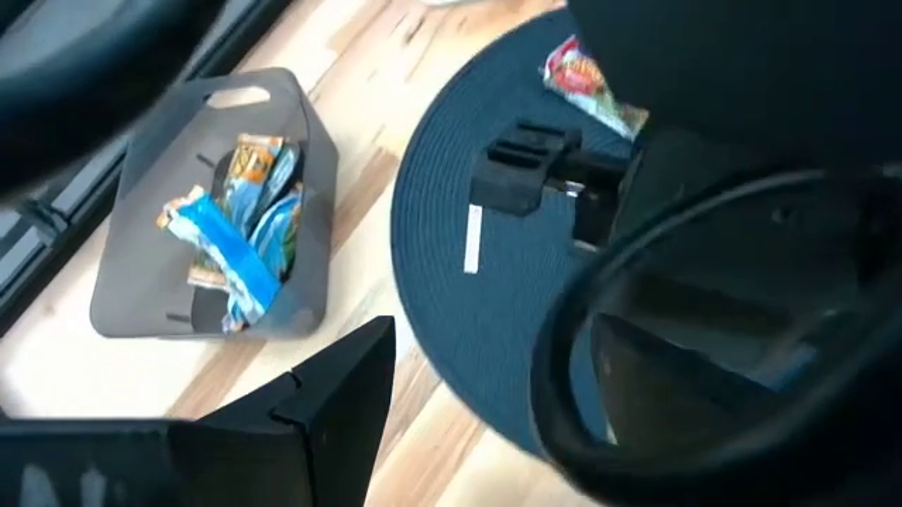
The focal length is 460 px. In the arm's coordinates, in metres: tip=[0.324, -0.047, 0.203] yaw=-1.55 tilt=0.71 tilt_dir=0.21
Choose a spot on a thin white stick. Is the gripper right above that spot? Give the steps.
Thin white stick: at (472, 235)
Spot straight below the gripper: (521, 392)
Gap right in the image ≈ -0.031 m
Gap up in the image ≈ 0.115 m
Image right, in the arm's axes = (cos(yaw), sin(yaw)) = (cos(-1.55), sin(-1.55)) = (0.021, -1.000)
Image up, in the arm's axes = (-sin(yaw), cos(yaw)) = (1.000, 0.021)
Move = gap right * image right + gap up * image up = -0.031 * (0.021, -1.000) + 0.115 * (1.000, 0.021) = (0.114, 0.033) m
Goal = tip + move = (0.324, -0.047) + (0.114, 0.033) = (0.438, -0.014) m
Length of the move = sqrt(0.114^2 + 0.033^2) = 0.119 m
Lined up (within 0.02 m)? 0.119 >= 0.02, so no
